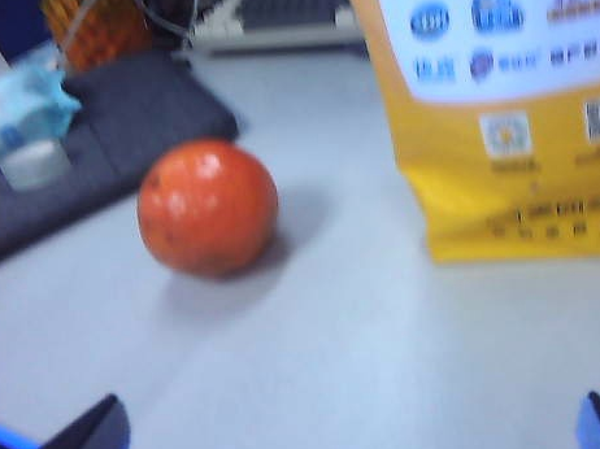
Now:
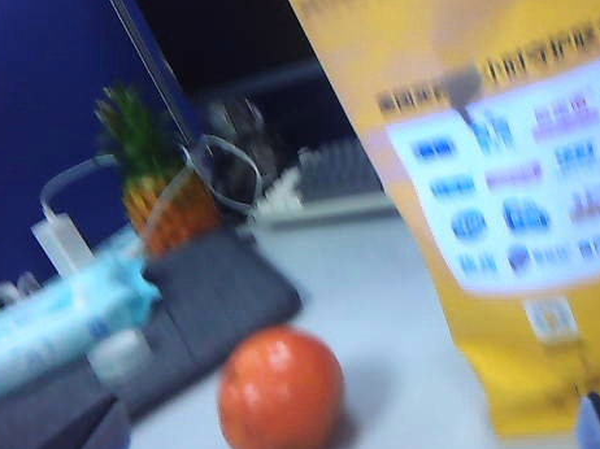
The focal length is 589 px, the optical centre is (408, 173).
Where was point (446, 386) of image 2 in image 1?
[384, 214]
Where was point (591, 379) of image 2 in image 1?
[536, 207]
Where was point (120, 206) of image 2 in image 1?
[39, 17]
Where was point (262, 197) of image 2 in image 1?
[200, 20]
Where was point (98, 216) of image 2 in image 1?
[15, 28]
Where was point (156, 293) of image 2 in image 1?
[78, 107]
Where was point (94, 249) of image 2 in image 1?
[10, 61]
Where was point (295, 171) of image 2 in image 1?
out of view
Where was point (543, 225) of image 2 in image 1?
[515, 24]
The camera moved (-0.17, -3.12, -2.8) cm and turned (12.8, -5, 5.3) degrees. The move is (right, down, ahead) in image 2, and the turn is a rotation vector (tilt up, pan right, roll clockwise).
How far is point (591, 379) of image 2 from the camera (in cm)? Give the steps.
Match in image 1: (536, 207)
Lens distortion: small
Without the rotation = (536, 207) rotated by (-12.8, 5, -5.3) degrees = (606, 330)
Parallax in y = 330 − 379 = -49 px
Pixels from centre = 330 − 173 = 157 px
Depth = (focal length × move down − pixels from centre × move ahead) / parallax = (589 × (-3.12) − 157 × (-2.8)) / (-49) = (-1837.68 − (-439.6)) / (-49) = -1398.08 / (-49) = 28.5 cm
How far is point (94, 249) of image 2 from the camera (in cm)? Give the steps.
Match in image 1: (10, 61)
Lens distortion: small
Without the rotation = (10, 61) rotated by (-12.8, 5, -5.3) degrees = (82, 229)
Parallax in y = 229 − 249 = -20 px
Pixels from centre = 229 − 173 = 56 px
Depth = (focal length × move down − pixels from centre × move ahead) / parallax = (589 × (-3.12) − 56 × (-2.8)) / (-20) = (-1837.68 − (-156.8)) / (-20) = -1680.88 / (-20) = 84.0 cm
